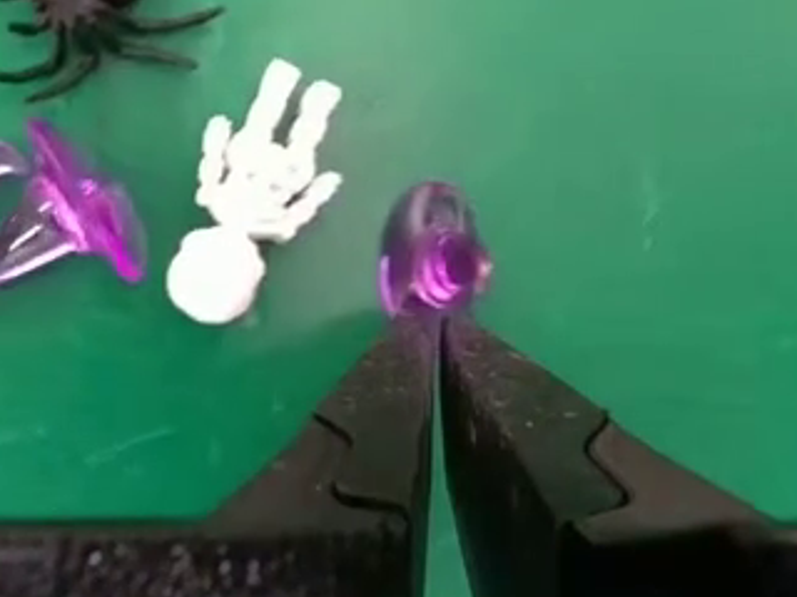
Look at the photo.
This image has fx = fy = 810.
If the purple trinket @ column 429, row 247 and the white skeleton @ column 250, row 220 traded places, would the white skeleton @ column 250, row 220 then be on the right or left of the purple trinket @ column 429, row 247 in the photo? Answer in JSON.
=> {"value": "right"}
If the white skeleton @ column 250, row 220 were packed so it is in the same image column as the purple trinket @ column 429, row 247, would that mean pushing it left? Answer in JSON.
=> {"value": "no"}
